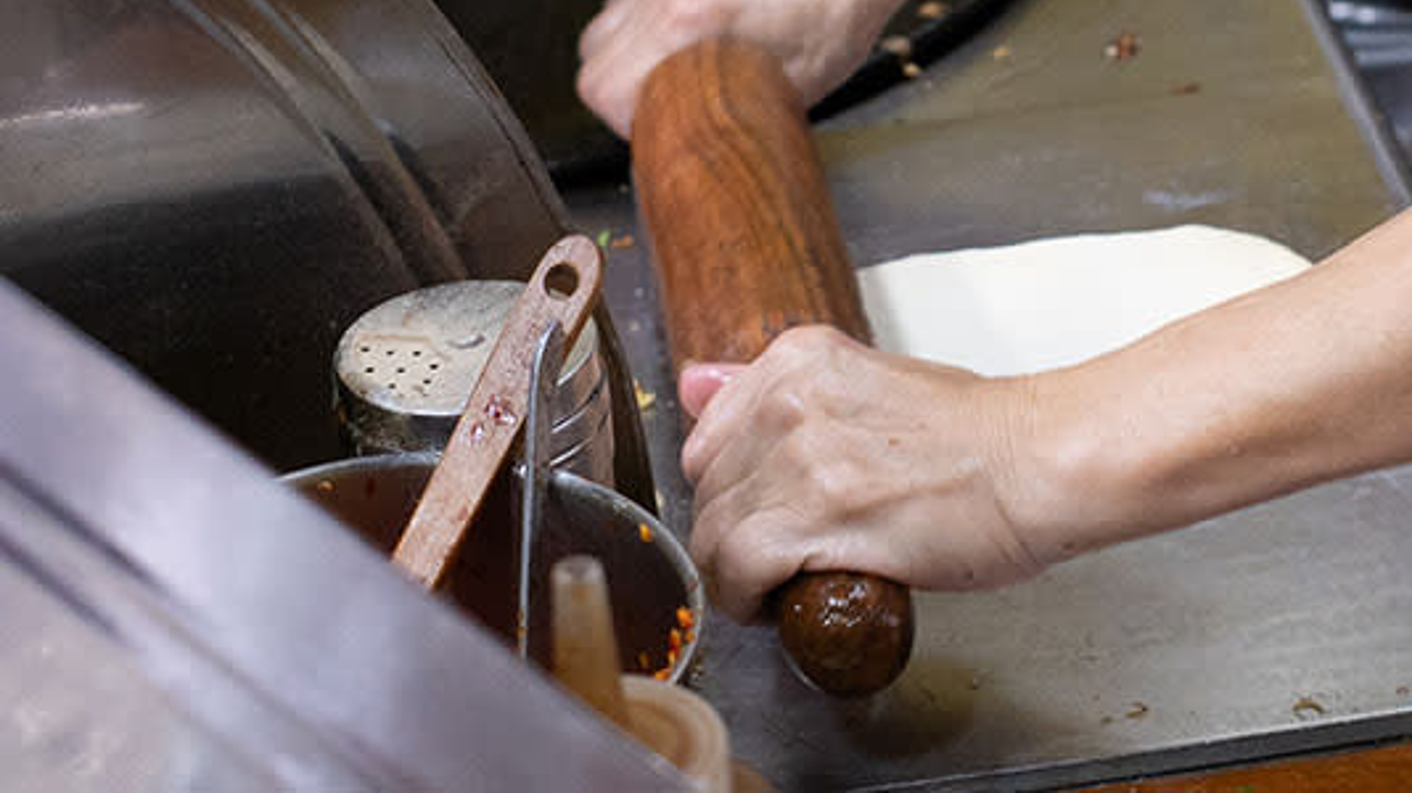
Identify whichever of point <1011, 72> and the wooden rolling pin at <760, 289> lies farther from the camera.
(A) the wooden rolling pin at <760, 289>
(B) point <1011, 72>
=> (B) point <1011, 72>
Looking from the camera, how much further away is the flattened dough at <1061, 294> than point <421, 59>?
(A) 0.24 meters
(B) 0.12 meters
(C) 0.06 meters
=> (A) 0.24 meters
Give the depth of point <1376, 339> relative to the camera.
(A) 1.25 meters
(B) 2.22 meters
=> (A) 1.25 meters
